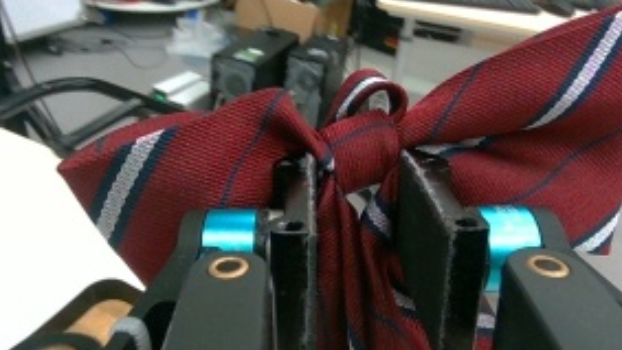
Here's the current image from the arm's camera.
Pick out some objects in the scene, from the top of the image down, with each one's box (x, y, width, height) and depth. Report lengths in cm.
black computer speaker: [211, 29, 88, 79]; 154.7 cm
black computer speaker: [284, 35, 61, 93]; 167.1 cm

